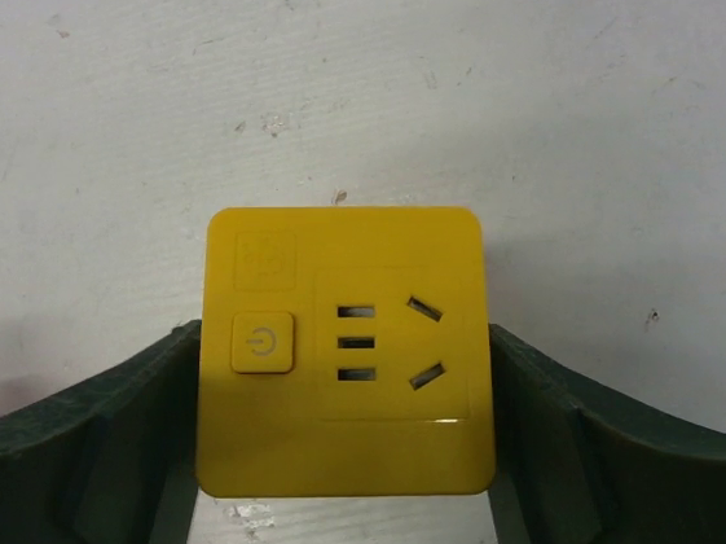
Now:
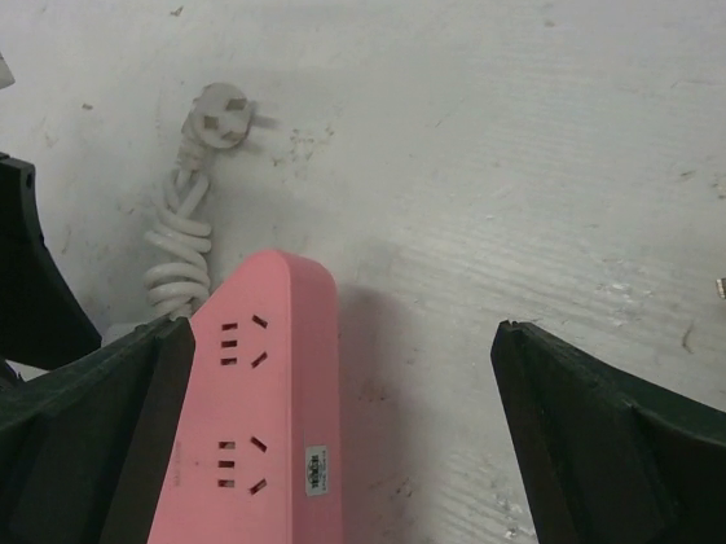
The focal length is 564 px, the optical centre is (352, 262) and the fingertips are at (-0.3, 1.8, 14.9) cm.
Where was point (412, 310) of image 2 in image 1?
[64, 376]
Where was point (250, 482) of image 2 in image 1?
out of view
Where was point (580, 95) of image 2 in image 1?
[122, 92]
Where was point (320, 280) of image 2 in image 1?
out of view
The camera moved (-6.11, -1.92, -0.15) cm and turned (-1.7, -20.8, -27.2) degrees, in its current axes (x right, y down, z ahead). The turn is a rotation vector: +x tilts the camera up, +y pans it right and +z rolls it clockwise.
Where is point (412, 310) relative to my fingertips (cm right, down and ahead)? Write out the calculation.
In image 1: (64, 376)
Lens distortion: small
With the camera's turn undone = (64, 376) rotated by (1.7, 20.8, 27.2) degrees = (271, 264)
Disparity in x = 271 - 412 = -141 px
Pixels from centre = 271 - 352 = -81 px
Depth = (focal length × move right - pixels from centre × move ahead) / disparity = (564 × (-6.11) - (-81) × (-0.15)) / (-141) = (-3446.04 - 12.15) / (-141) = -3458.19 / (-141) = 24.5 cm
Right of the camera = (x - centre x) × depth / focal length = (412 - 352) × 24.5 / 564 = 2.6 cm
Down from the camera = (y - centre y) × depth / focal length = (310 - 262) × 24.5 / 564 = 2.1 cm
Offset = (right, down, depth) - fingertips = (2.6, 2.1, 24.5) - (-0.3, 1.8, 14.9) = (2.9, 0.3, 9.6) cm
Would closing now pinch that exact spot? no
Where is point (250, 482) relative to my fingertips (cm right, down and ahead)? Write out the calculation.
In image 1: out of view, so can't triangulate
Estimated depth ≈ 18.7 cm
Right of the camera = (x - centre x) × depth / focal length = (250 - 352) × 18.7 / 564 = -3.4 cm
Down from the camera = (y - centre y) × depth / focal length = (482 - 262) × 18.7 / 564 = 7.3 cm
Offset = (right, down, depth) - fingertips = (-3.4, 7.3, 18.7) - (-0.3, 1.8, 14.9) = (-3.1, 5.5, 3.8) cm
Would closing now pinch that exact spot? no
